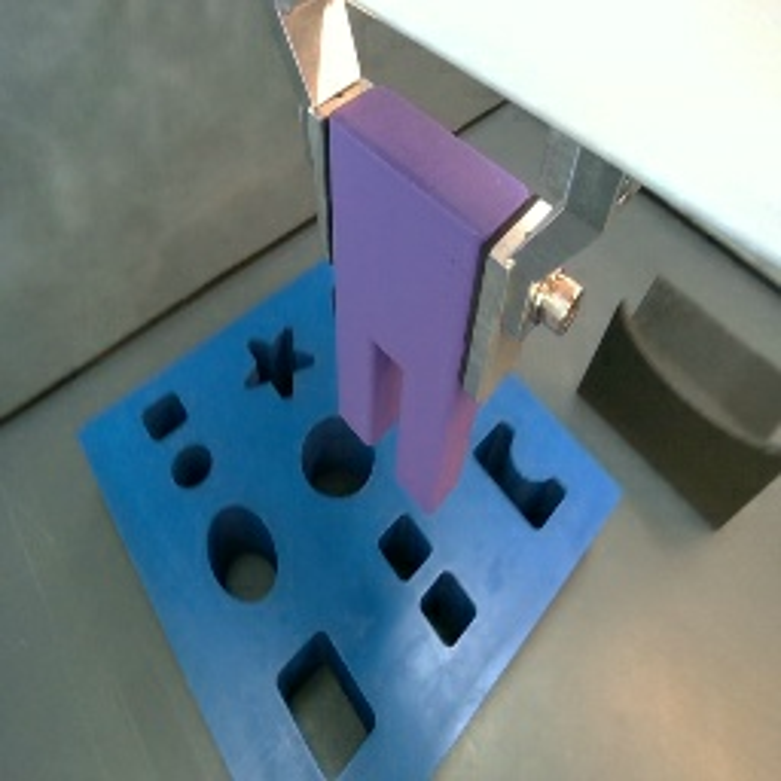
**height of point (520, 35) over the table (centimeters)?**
25.5

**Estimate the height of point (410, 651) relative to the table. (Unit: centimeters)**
4.9

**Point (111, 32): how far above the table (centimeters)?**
12.1

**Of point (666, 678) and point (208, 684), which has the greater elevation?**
point (208, 684)

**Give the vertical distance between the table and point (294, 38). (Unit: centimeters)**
22.9

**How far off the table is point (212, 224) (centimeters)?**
3.1

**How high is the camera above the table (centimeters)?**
28.7

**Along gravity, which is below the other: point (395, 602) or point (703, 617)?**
point (703, 617)

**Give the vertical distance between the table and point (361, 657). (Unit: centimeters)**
4.9

